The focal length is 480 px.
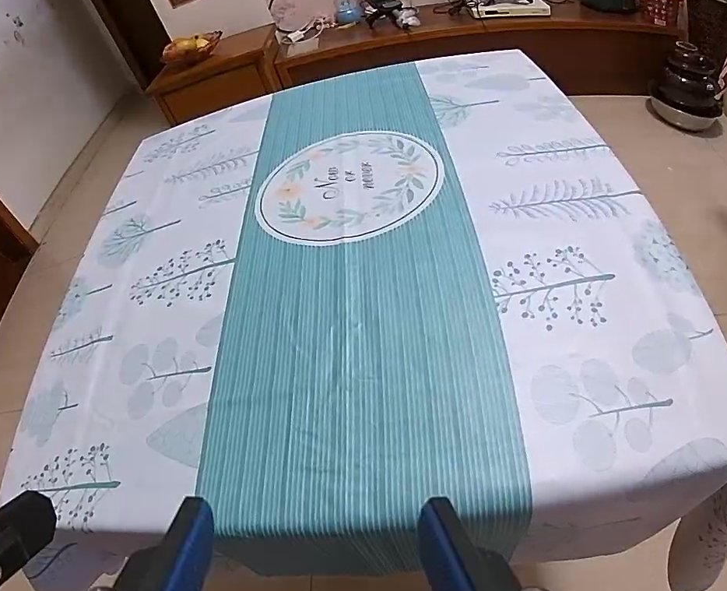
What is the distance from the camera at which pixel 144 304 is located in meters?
0.446

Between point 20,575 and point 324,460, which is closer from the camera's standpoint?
point 324,460

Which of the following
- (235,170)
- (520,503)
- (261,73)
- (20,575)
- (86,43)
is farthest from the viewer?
(86,43)

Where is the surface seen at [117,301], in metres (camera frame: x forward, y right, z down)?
(0.463, -0.260, -0.001)

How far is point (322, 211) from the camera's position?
472 mm

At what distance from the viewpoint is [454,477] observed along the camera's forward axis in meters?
0.274

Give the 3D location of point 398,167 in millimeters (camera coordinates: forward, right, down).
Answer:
(495, 39, -136)

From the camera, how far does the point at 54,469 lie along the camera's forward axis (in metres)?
0.338

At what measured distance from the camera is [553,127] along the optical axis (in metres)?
0.499

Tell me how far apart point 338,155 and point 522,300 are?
0.944 feet

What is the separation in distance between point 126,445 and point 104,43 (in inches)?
142.16

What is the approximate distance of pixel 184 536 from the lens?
0.303 feet

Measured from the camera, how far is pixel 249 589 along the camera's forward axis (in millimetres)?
816

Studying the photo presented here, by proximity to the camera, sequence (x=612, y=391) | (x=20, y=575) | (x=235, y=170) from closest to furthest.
(x=612, y=391), (x=235, y=170), (x=20, y=575)

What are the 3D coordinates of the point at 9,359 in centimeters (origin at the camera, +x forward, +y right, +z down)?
(150.9, -140.0, 19.4)

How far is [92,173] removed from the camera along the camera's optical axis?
2405mm

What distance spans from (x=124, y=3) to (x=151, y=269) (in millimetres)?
3432

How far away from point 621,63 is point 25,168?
294.2 centimetres

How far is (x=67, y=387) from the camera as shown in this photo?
15.68 inches

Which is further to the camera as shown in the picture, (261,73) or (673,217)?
(261,73)

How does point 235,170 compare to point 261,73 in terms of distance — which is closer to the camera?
point 235,170

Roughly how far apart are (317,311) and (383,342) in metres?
0.066

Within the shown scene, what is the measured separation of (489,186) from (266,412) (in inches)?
11.61
